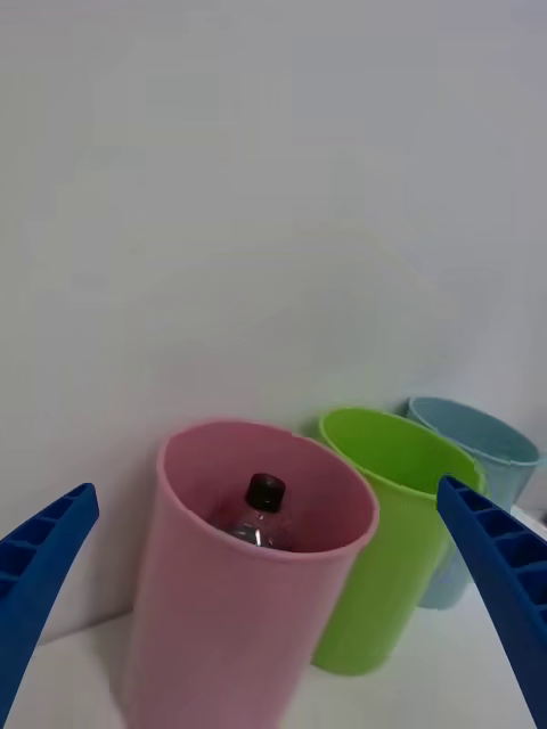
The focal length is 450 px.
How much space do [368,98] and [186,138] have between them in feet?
0.566

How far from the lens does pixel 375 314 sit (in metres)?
0.486

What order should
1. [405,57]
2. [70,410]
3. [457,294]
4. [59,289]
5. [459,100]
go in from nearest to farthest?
1. [59,289]
2. [70,410]
3. [405,57]
4. [459,100]
5. [457,294]

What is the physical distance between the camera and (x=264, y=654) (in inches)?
11.48

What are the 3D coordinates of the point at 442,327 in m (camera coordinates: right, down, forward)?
(0.220, -0.051, 0.574)

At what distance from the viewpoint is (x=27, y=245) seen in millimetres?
270

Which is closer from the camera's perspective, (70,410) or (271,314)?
(70,410)

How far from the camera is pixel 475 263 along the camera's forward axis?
22.10 inches

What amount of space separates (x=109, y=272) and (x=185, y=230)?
0.062m

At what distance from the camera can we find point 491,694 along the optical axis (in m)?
0.458

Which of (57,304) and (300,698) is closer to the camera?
(57,304)

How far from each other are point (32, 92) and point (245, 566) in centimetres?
29.2

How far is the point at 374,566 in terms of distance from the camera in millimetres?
394

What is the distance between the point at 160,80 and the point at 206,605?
0.330 meters

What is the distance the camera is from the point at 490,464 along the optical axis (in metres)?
0.484

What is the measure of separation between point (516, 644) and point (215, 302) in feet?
1.006

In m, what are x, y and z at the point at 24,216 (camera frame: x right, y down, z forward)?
(-0.146, -0.089, 0.263)

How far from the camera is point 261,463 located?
409 millimetres

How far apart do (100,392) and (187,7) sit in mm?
259

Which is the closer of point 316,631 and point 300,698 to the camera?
point 316,631

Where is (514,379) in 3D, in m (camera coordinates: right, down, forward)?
(0.416, 0.022, 0.763)

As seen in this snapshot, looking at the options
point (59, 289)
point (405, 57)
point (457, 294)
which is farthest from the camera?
point (457, 294)

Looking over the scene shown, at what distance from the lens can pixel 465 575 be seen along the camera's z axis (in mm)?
538
